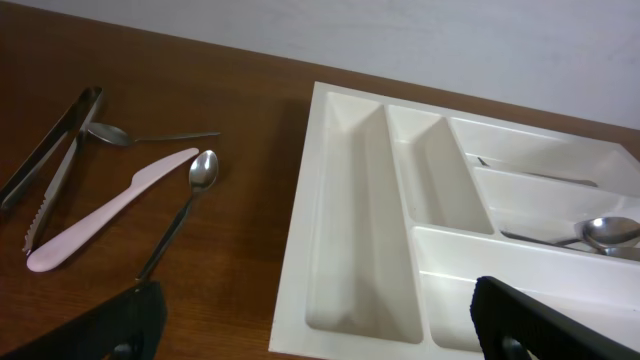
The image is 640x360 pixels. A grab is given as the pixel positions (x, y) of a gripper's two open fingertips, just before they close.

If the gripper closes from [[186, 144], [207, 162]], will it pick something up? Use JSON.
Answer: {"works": false, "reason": "finger_hits_object"}

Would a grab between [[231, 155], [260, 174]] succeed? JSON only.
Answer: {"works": false, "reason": "misses"}

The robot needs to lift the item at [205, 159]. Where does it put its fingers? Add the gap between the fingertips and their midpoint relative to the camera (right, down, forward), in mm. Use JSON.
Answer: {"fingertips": [[188, 161], [217, 182]], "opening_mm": 42, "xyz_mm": [-118, -9, 324]}

